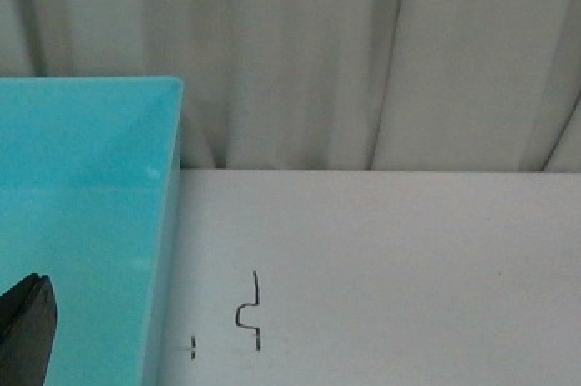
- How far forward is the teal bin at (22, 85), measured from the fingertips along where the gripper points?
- Roughly 37.9 cm ahead of the tips.
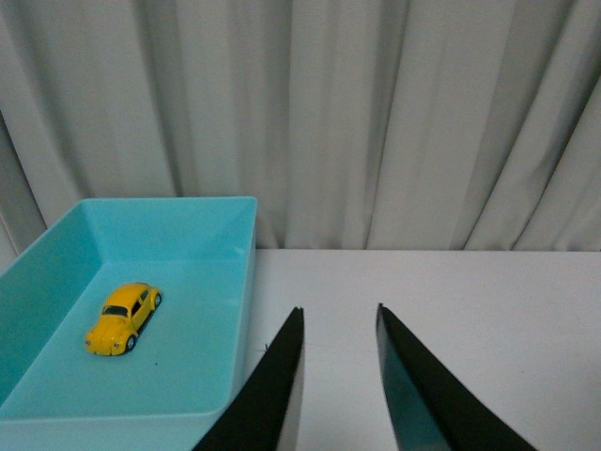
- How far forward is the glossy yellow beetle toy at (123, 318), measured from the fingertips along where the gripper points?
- Roughly 22.7 cm ahead of the tips.
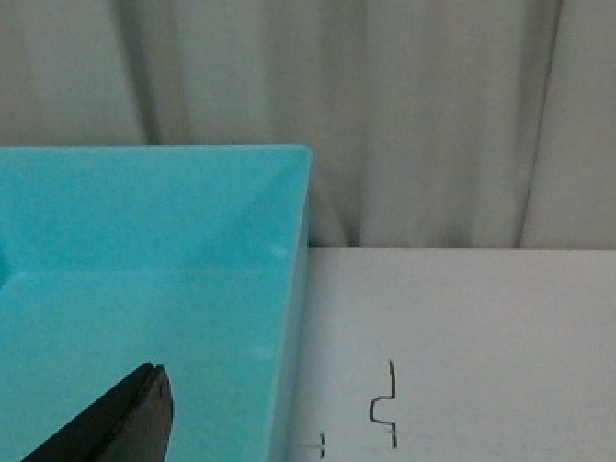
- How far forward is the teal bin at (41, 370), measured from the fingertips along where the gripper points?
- Roughly 27.5 cm ahead of the tips.
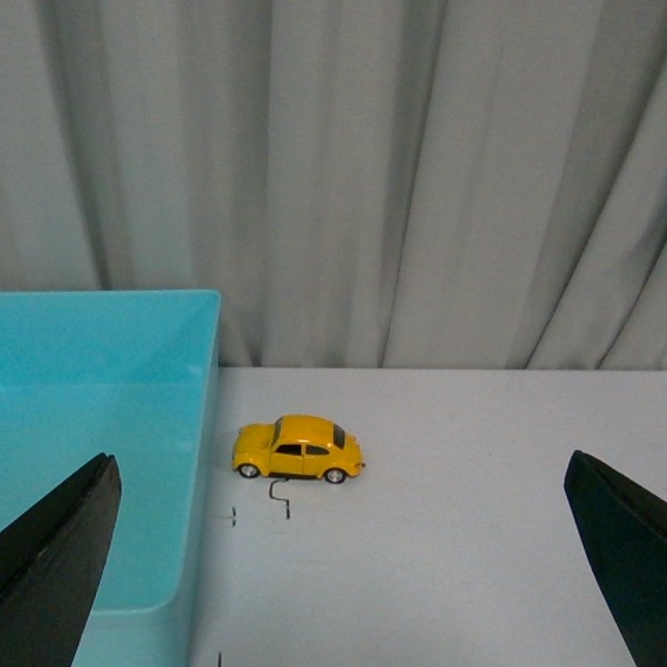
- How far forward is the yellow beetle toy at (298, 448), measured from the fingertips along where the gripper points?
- Roughly 25.8 cm ahead of the tips.
